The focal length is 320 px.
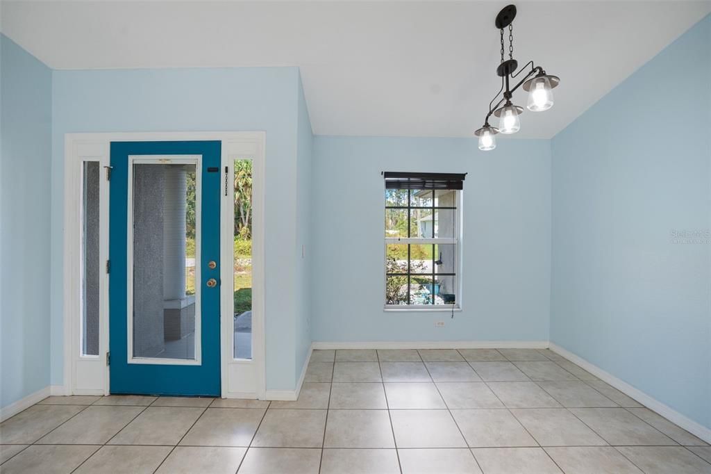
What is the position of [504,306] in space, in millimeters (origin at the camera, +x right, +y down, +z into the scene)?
(1817, 843, 3844)

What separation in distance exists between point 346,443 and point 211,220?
1.94m

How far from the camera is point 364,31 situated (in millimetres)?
2340

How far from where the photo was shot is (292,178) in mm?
2580

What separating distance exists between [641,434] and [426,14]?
10.8 ft

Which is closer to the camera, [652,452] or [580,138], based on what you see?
[652,452]

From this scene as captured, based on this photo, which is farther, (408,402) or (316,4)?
(408,402)

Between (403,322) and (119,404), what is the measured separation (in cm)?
281

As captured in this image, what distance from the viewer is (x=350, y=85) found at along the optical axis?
2.90m

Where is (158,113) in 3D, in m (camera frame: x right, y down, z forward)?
(-1.64, -1.03, 2.62)

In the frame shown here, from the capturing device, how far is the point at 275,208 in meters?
2.58

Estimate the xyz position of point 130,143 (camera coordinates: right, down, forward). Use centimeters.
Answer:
(-188, -78, 263)

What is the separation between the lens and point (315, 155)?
3764mm

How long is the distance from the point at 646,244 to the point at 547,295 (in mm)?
1410

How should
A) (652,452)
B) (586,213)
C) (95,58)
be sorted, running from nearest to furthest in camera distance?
(652,452) < (95,58) < (586,213)

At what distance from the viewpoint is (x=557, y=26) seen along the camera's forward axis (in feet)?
7.52

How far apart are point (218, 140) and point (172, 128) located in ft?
1.30

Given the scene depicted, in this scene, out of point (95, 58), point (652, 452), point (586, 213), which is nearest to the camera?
point (652, 452)

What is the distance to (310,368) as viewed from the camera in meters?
3.23

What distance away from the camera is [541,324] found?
386 centimetres

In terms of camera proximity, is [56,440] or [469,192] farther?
[469,192]

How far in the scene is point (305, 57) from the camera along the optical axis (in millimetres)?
2547

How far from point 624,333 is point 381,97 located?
308 cm
